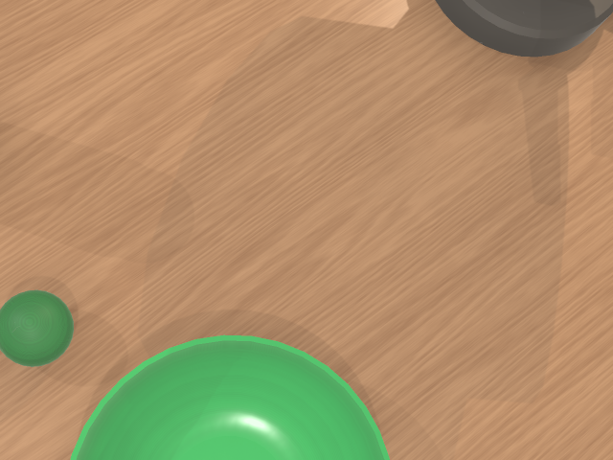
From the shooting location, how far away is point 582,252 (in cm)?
59.8

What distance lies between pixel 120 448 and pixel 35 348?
0.237ft

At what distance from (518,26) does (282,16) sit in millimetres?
156

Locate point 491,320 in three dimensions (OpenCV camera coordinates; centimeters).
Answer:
(11.7, 5.7, 57.6)

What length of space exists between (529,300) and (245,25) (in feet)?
0.85

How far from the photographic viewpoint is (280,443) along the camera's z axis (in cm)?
53.1

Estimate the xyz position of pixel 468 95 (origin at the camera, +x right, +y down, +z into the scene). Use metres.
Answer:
(0.110, -0.091, 0.615)

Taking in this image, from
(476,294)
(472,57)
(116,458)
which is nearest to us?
(116,458)

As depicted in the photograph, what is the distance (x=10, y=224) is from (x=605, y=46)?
0.42 meters

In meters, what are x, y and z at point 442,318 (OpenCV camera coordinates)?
(0.086, 0.056, 0.571)

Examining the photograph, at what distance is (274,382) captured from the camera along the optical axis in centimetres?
52.5

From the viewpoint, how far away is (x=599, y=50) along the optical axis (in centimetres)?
64.0

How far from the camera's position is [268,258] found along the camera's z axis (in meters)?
0.56

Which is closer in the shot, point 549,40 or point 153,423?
point 153,423

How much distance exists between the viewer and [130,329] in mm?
539

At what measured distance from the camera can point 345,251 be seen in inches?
22.54

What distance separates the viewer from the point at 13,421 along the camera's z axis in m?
0.52

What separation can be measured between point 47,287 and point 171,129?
0.12 m

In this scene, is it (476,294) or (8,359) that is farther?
(476,294)

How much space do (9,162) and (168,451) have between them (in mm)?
200

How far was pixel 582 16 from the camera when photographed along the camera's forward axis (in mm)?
604

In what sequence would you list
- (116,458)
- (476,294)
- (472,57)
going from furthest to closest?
(472,57) > (476,294) > (116,458)

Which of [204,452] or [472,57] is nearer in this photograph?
[204,452]
